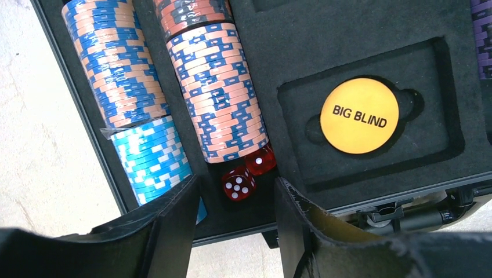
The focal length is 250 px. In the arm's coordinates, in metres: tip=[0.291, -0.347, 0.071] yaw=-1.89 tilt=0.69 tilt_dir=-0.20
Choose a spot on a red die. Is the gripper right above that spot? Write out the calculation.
Red die: pixel (238, 180)
Going straight down, the gripper lands at: (239, 176)
Offset right in the picture ~ -0.001 m
Offset up in the picture ~ -0.003 m
Picture right, in the arm's axes = (cos(yaw), sin(yaw)) = (cos(-1.89), sin(-1.89)) = (-0.314, -0.949)
Picture up, in the arm's axes = (-sin(yaw), cos(yaw)) = (0.949, -0.314)
Move = offset right * picture right + offset up * picture up = -0.001 * (-0.314, -0.949) + (-0.003) * (0.949, -0.314) = (-0.003, 0.002) m
Target = tip + move = (0.291, -0.347) + (-0.003, 0.002) = (0.288, -0.345) m
Length of the move = sqrt((-0.003)**2 + 0.002**2) = 0.004 m
Lined up (within 0.02 m)? 0.004 < 0.02, so yes
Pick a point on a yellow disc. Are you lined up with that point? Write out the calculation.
Yellow disc: pixel (359, 111)
Going straight down, the gripper lands at: (239, 176)
Offset right in the picture ~ 0.074 m
Offset up in the picture ~ 0.041 m
Picture right, in the arm's axes = (cos(yaw), sin(yaw)) = (cos(-1.89), sin(-1.89)) = (-0.314, -0.949)
Picture up, in the arm's axes = (-sin(yaw), cos(yaw)) = (0.949, -0.314)
Move = offset right * picture right + offset up * picture up = 0.074 * (-0.314, -0.949) + 0.041 * (0.949, -0.314) = (0.016, -0.083) m
Target = tip + move = (0.291, -0.347) + (0.016, -0.083) = (0.307, -0.430) m
Length of the move = sqrt(0.016**2 + (-0.083)**2) = 0.085 m
Lined up (within 0.02 m)? 0.085 >= 0.02, so no
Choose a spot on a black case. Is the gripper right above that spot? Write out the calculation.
Black case: pixel (318, 43)
Going straight down, the gripper lands at: (239, 176)
Offset right in the picture ~ 0.044 m
Offset up in the picture ~ 0.079 m
Picture right, in the arm's axes = (cos(yaw), sin(yaw)) = (cos(-1.89), sin(-1.89)) = (-0.314, -0.949)
Picture up, in the arm's axes = (-sin(yaw), cos(yaw)) = (0.949, -0.314)
Move = offset right * picture right + offset up * picture up = 0.044 * (-0.314, -0.949) + 0.079 * (0.949, -0.314) = (0.061, -0.067) m
Target = tip + move = (0.291, -0.347) + (0.061, -0.067) = (0.352, -0.414) m
Length of the move = sqrt(0.061**2 + (-0.067)**2) = 0.091 m
Lined up (within 0.02 m)? 0.091 >= 0.02, so no
